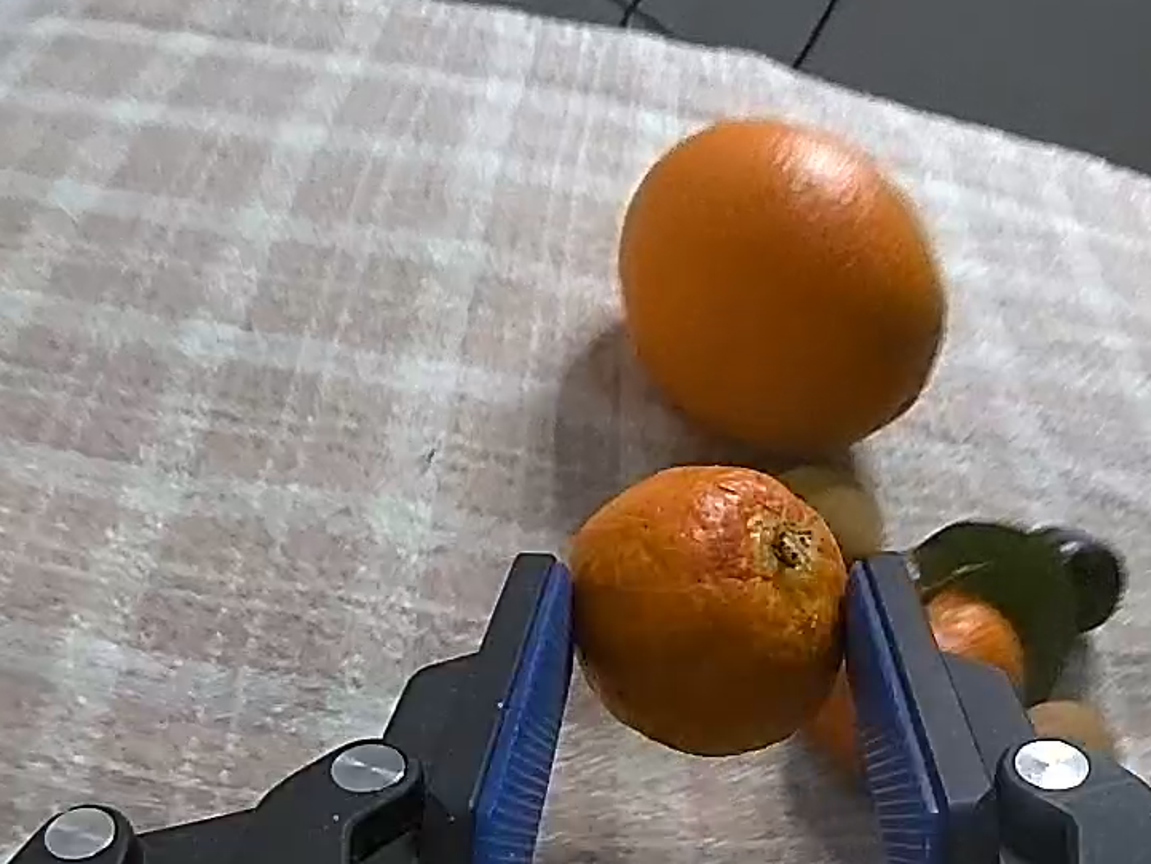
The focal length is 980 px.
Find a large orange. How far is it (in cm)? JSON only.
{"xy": [776, 265], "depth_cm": 18.2}
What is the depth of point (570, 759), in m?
0.149
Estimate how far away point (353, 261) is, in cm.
21.6
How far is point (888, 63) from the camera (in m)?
0.651
